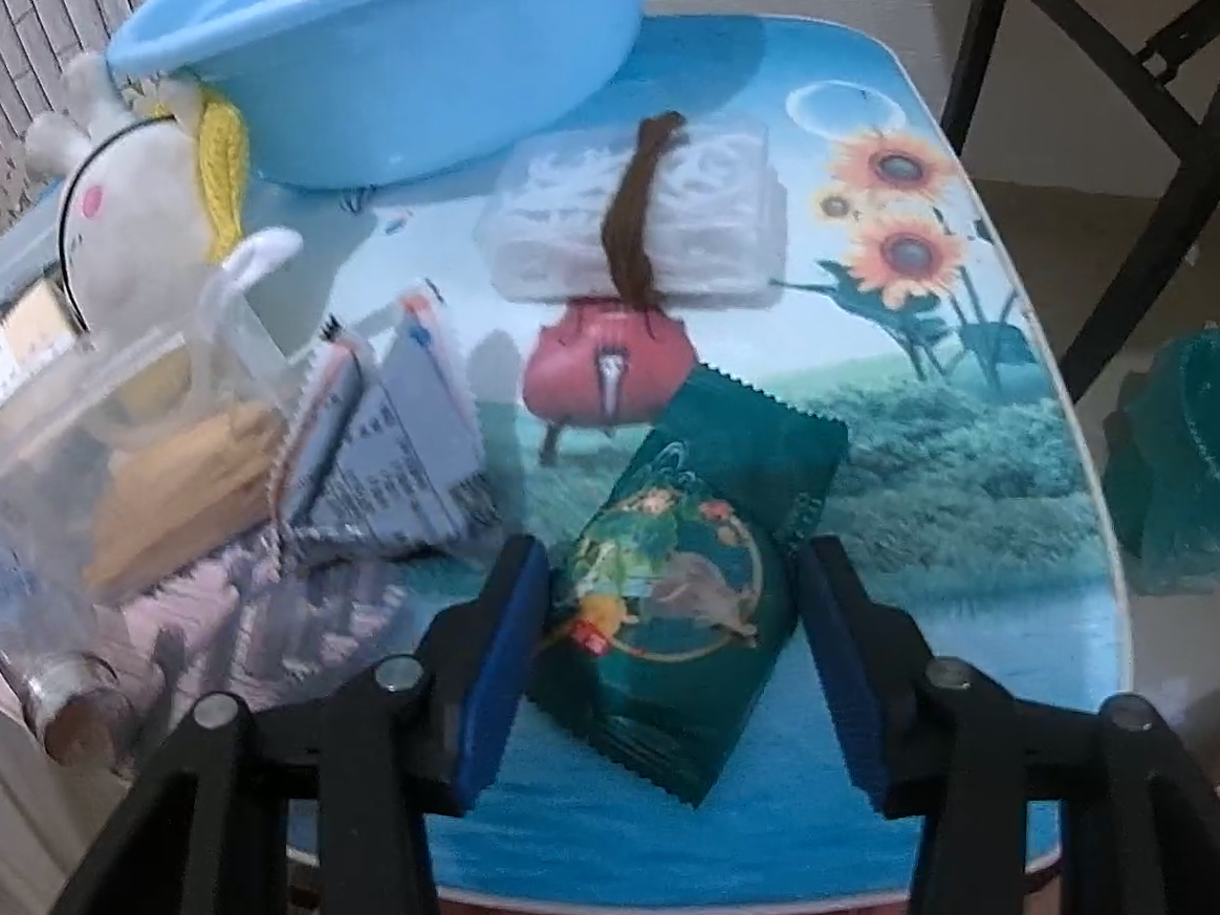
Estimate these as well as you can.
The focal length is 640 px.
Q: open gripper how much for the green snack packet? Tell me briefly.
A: The true width of the green snack packet is 4.3 cm.
